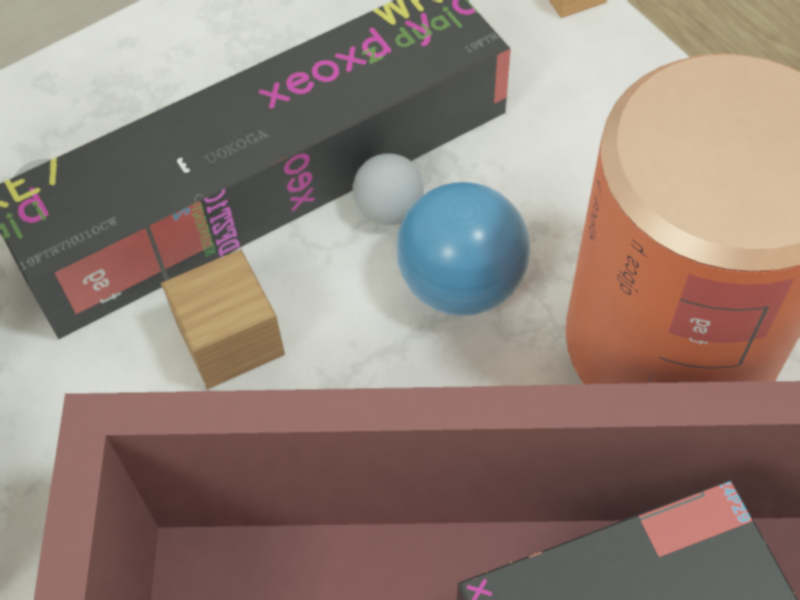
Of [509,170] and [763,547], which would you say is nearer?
[763,547]

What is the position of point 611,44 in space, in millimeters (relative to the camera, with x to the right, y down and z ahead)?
(87, -105, 488)

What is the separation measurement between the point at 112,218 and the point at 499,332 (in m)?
0.14

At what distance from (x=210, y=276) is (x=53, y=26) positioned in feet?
1.61

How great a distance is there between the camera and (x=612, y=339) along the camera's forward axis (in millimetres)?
366

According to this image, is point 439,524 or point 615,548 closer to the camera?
point 615,548

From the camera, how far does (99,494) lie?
0.31m

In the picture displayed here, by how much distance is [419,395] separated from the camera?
12.81 inches

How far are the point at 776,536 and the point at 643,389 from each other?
0.295 ft

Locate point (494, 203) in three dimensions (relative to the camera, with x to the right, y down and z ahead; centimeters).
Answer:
(3.1, -3.2, 39.6)

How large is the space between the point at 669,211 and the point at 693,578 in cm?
9.4

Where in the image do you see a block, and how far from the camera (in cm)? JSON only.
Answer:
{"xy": [224, 318], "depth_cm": 39.2}

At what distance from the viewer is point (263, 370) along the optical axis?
415mm

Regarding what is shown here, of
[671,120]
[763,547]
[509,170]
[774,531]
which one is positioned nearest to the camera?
[763,547]

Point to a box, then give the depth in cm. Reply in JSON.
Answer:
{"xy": [247, 155], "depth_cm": 41.4}

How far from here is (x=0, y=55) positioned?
811 millimetres

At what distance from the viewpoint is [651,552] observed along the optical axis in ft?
1.00

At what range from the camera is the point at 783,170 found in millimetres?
318

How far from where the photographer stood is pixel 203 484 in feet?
1.16
